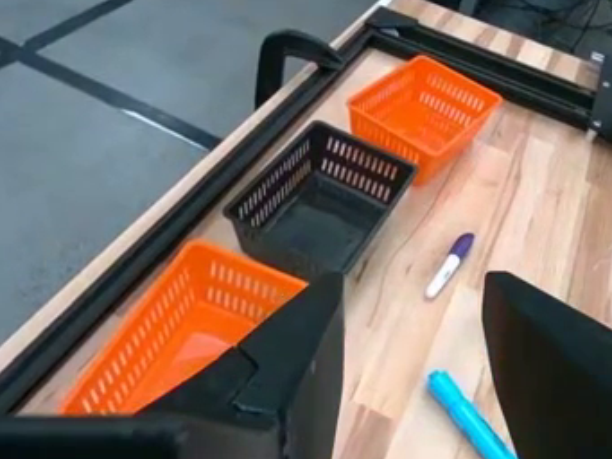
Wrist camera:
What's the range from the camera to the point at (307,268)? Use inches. 17.7
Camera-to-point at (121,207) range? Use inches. 66.6
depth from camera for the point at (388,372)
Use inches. 17.5
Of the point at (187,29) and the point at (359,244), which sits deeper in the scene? point at (187,29)
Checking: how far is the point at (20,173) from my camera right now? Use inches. 68.5
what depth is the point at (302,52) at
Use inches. 26.9
